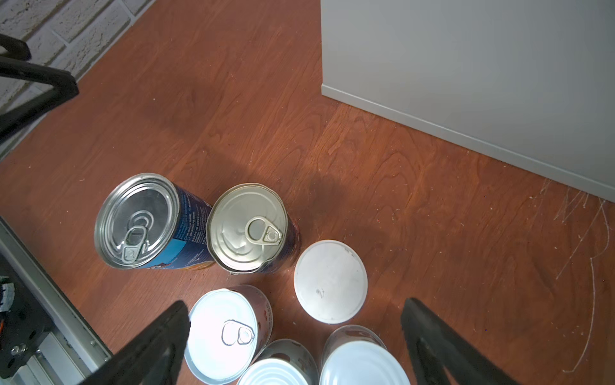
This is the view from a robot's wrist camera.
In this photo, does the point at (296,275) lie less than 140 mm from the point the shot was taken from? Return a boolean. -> false
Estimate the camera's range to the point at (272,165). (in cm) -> 32.4 cm
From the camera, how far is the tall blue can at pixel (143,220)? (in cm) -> 20.4 cm
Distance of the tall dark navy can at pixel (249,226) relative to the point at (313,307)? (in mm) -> 87 mm
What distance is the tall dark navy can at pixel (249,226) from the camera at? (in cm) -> 18.8 cm
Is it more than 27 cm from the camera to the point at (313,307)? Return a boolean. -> false
